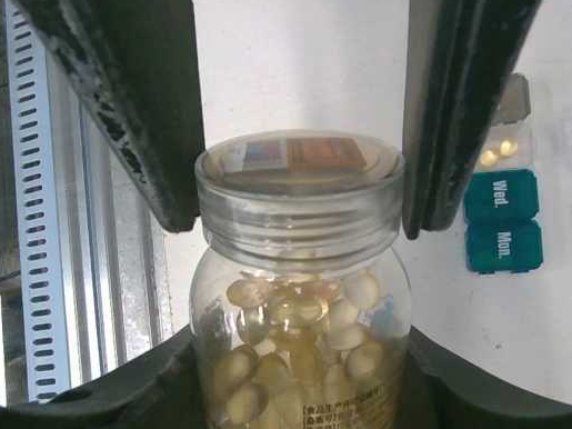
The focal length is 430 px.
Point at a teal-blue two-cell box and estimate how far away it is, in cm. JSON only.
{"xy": [502, 195], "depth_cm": 24.4}
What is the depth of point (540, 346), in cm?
25.5
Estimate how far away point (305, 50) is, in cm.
29.9
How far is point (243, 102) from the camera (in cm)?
30.6
